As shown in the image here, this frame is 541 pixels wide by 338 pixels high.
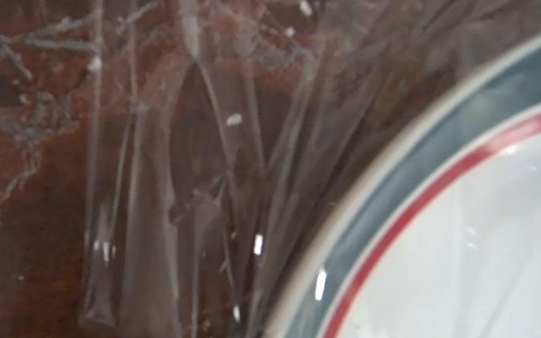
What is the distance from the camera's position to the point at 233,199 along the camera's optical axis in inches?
3.38

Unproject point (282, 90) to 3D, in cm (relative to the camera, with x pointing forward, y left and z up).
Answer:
(8.8, -0.1, 1.6)

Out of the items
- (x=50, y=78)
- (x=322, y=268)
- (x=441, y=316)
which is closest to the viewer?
(x=50, y=78)

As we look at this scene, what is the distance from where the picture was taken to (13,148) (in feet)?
0.21

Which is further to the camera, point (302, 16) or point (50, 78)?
point (302, 16)

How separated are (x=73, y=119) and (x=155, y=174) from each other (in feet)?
0.07

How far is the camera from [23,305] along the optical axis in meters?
0.07

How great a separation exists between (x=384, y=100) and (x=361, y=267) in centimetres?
3.6

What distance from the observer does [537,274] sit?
11.8 cm

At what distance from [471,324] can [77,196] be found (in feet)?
0.34

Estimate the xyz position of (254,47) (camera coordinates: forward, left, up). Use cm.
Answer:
(8.4, 0.4, 2.3)

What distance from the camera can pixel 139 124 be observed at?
75 mm

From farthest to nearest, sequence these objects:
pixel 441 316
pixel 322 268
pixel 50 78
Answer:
1. pixel 441 316
2. pixel 322 268
3. pixel 50 78

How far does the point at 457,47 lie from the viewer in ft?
0.34

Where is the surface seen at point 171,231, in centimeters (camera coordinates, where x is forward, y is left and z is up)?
(8.1, 2.2, -1.3)

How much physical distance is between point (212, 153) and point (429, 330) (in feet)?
0.23

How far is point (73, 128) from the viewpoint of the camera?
69 millimetres

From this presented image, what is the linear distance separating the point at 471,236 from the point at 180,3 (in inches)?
3.33

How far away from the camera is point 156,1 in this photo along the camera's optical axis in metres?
0.07

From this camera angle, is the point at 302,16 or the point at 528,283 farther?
the point at 528,283

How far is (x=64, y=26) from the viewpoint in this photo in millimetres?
66

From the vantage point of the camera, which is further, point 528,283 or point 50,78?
point 528,283

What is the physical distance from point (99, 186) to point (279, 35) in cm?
4.8
